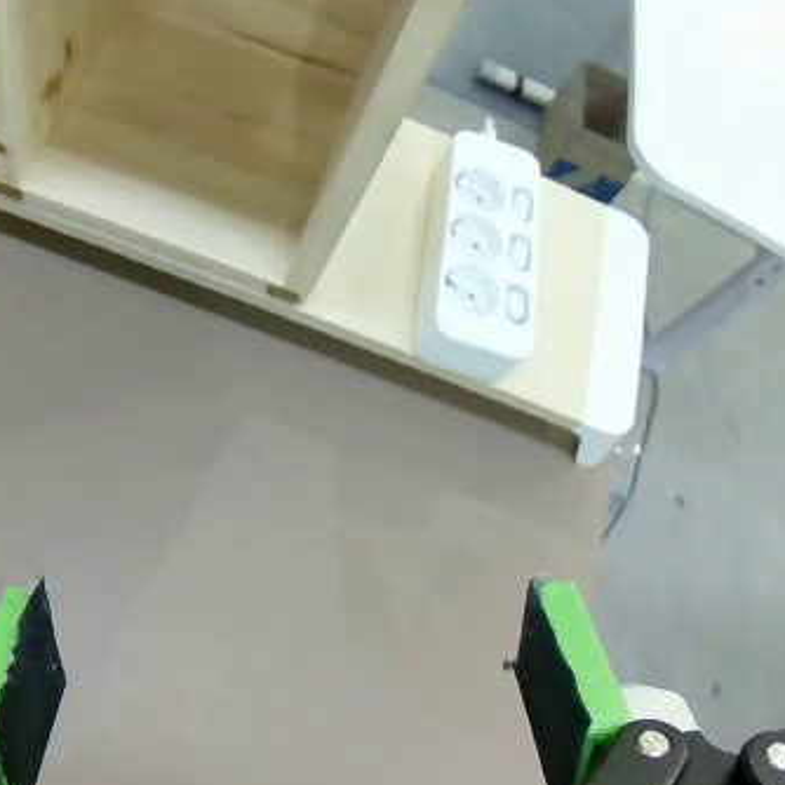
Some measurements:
(1) Find the true width of the white power strip. [cm] Digits only.
Solution: 7.7
